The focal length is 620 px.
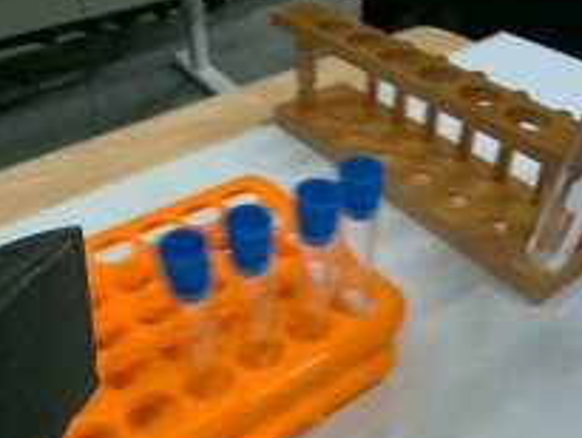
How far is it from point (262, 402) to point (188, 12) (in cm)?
172.7

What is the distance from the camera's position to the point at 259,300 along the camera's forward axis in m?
0.209

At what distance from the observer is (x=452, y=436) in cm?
25.8

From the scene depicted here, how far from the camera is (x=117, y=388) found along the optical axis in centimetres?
22.7

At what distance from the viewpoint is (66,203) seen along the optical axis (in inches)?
15.64

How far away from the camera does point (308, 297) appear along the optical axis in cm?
23.1

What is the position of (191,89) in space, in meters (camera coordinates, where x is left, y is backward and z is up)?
(0.295, -1.876, 0.386)

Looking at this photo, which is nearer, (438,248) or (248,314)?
(248,314)

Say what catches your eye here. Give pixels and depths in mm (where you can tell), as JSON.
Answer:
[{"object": "brown wooden tube rack", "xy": [432, 126]}, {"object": "orange rack", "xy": [149, 413], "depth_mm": 221}]

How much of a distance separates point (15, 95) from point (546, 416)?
74.94 inches

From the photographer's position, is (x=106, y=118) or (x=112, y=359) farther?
(x=106, y=118)

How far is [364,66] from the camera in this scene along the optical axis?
0.358 metres

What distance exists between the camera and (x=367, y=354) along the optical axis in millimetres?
263

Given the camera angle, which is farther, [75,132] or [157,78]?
[157,78]

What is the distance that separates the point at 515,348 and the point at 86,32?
7.105 feet

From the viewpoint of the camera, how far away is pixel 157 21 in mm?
2286

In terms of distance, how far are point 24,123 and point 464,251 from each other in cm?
164.8

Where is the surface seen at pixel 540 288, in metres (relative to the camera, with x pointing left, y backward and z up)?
(-0.128, -0.307, -0.036)
